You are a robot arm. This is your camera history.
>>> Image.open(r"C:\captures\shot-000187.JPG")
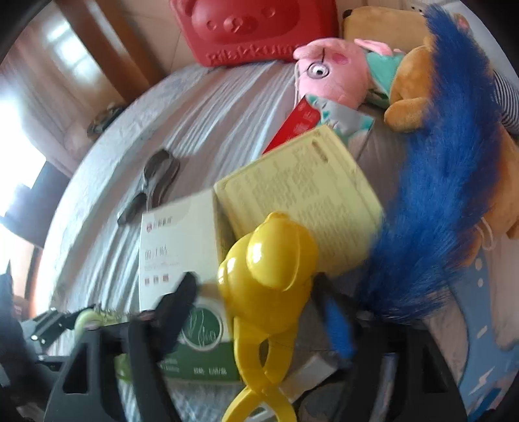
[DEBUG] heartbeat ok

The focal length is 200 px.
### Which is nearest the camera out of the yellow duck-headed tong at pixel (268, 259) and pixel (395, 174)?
The yellow duck-headed tong at pixel (268, 259)

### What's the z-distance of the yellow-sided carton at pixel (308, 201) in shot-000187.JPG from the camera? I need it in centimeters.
12.7 cm

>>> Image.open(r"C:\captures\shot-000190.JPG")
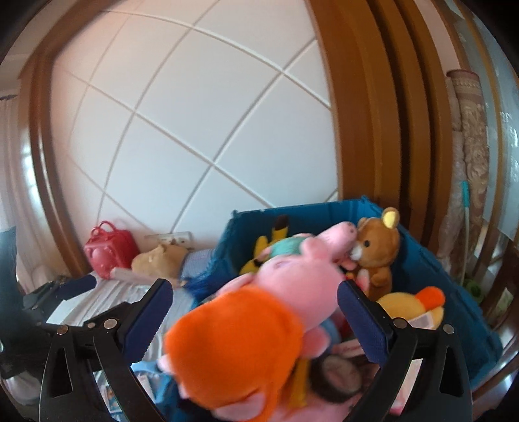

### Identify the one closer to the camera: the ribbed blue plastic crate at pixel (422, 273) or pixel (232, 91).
The ribbed blue plastic crate at pixel (422, 273)

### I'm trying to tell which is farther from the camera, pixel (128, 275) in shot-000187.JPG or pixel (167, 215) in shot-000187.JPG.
Pixel (128, 275) in shot-000187.JPG

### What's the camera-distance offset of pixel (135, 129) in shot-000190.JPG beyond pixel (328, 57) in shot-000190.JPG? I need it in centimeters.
23.4 cm

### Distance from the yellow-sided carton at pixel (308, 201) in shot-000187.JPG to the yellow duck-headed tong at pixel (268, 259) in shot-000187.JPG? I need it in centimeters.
5.7 cm

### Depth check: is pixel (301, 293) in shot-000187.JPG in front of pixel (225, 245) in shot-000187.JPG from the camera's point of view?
Yes

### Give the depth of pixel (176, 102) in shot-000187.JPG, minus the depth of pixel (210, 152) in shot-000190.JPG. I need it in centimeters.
-36.9 cm

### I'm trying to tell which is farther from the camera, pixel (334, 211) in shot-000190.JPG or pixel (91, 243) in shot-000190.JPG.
Pixel (91, 243) in shot-000190.JPG

